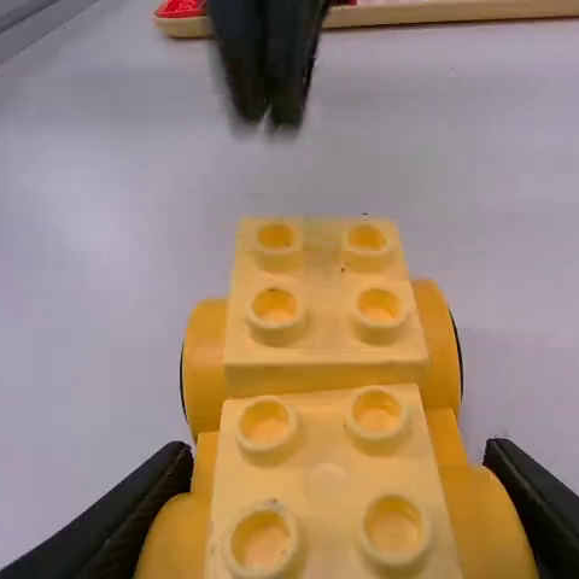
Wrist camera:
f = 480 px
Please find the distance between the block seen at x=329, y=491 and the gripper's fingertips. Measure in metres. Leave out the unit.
0.028
